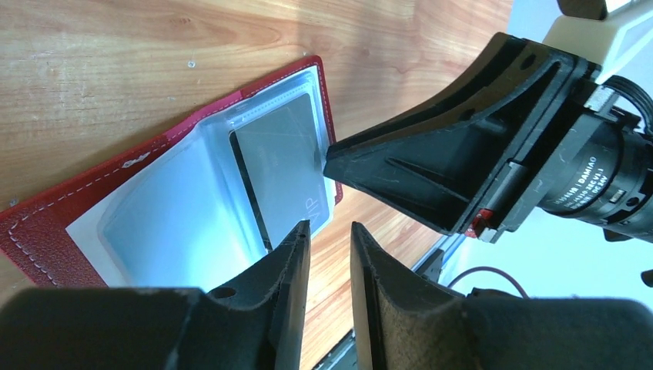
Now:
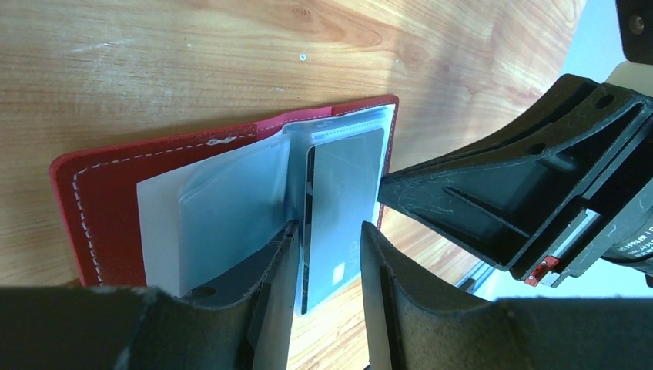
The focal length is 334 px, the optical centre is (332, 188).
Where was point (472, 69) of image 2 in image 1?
[397, 50]
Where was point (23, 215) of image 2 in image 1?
out of view
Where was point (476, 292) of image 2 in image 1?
[447, 263]
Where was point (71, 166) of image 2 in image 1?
moved
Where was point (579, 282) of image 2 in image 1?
[544, 240]
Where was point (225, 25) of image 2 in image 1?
[92, 44]
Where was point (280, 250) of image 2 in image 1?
on the gripper
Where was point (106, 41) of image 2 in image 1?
out of view
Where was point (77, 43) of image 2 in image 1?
out of view
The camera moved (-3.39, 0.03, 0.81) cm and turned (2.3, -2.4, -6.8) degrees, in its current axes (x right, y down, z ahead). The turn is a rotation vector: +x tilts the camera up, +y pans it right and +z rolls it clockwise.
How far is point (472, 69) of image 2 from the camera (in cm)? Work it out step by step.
In image 1: (397, 50)
Lens distortion: small
With the camera's turn undone = (397, 50) rotated by (-2.3, 2.4, 6.8) degrees = (426, 74)
Shift in x = 426 - 472 = -46 px
Pixels from centre = 426 - 332 = 94 px
Depth = (focal length * move right - pixels from centre * move ahead) / shift = (334 * (-3.39) - 94 * 0.81) / (-46) = (-1132.26 - 76.14) / (-46) = -1208.4 / (-46) = 26.3 cm
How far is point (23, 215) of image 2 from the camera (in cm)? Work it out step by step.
In image 1: out of view, so can't triangulate
Estimated depth ~ 8.2 cm
